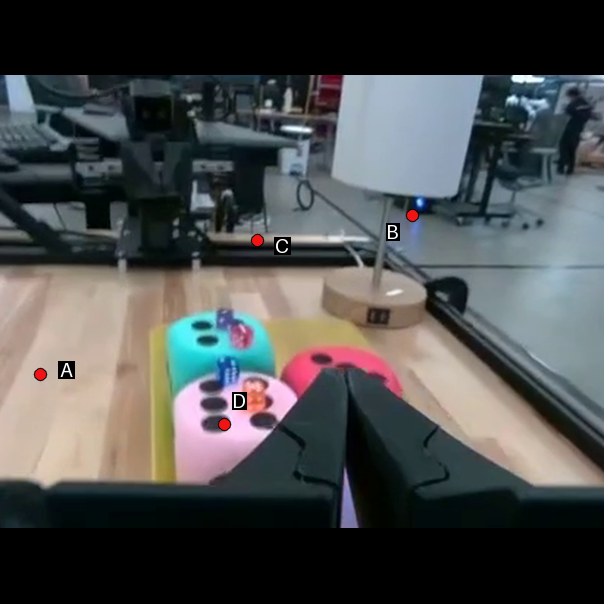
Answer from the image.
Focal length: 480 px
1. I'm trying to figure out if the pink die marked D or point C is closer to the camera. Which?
the pink die marked D
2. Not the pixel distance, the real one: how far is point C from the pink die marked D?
59.1cm
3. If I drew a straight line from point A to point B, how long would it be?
466.8cm
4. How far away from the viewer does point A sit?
44.9cm
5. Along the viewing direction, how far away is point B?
482.1cm
